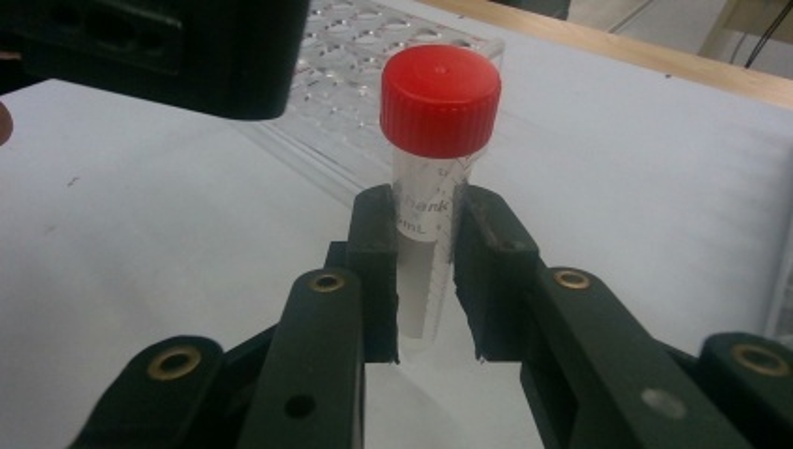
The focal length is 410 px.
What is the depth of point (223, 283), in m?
0.204
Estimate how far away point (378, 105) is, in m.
0.202
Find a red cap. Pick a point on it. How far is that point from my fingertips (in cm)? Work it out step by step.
Where the fingertips would meet: pixel (428, 248), depth ≈ 11.2 cm
Red cap: pixel (442, 81), depth ≈ 6.0 cm
Ahead = object depth - fingertip depth = 6.0 - 11.2 = -5.2 cm
Right of the fingertips ≈ -0.2 cm
Down from the fingertips ≈ -2.8 cm
Total distance = √(ahead² + right² + down²) = √((-5.2)² + (-0.2)² + (-2.8)²) = 5.9 cm
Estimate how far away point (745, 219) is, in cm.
22.4
